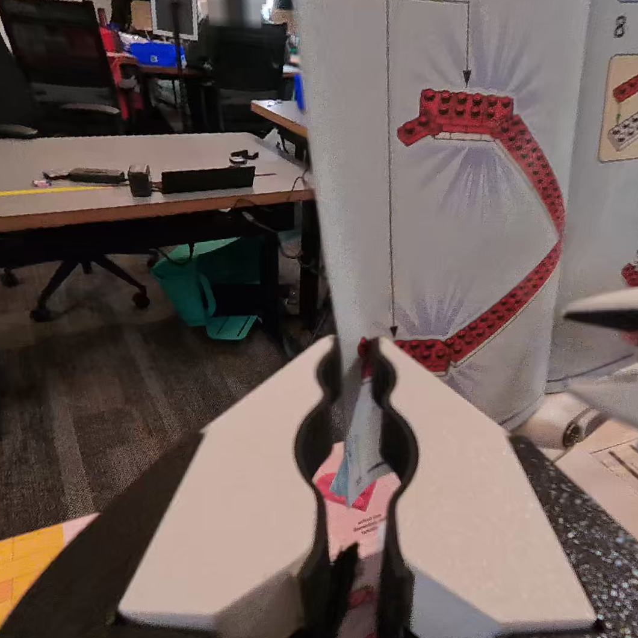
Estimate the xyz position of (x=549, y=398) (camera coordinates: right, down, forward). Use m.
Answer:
(0.103, 0.036, 0.205)

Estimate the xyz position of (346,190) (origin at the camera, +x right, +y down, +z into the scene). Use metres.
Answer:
(0.008, -0.030, 0.126)

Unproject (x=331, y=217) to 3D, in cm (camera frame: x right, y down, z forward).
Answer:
(0.4, -2.4, 12.6)

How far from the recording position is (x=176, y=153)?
1.756 m

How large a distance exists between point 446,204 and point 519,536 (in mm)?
99

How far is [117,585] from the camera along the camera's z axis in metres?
0.064

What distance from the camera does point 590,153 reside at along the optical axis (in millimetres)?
180

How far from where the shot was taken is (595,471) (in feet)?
1.296

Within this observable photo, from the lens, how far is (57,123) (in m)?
2.306

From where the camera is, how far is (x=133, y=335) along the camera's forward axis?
6.626ft

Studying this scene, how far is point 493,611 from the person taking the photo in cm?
5.8

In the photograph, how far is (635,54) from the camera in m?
0.174

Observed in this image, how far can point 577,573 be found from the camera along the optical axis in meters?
0.062
